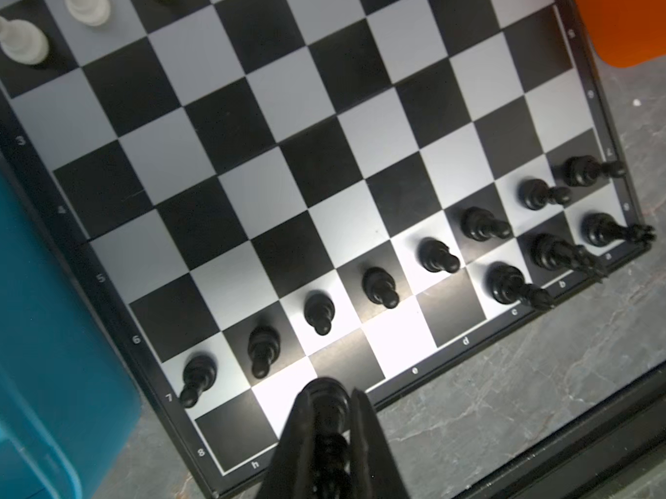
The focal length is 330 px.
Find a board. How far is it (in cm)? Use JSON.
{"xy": [243, 143], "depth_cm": 15.5}
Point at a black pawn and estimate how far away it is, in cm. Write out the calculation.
Location: (200, 367)
Edge pixels: (193, 405), (203, 354)
Size in the image = sqrt((203 - 193)^2 + (405 - 354)^2) = 52 px
Real size ≈ 2.3 cm
Distance = focal length * real size / size in the image = 330 * 2.3 / 52 = 14.6 cm
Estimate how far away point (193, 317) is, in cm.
16.0
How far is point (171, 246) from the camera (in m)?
0.156
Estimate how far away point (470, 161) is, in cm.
17.2
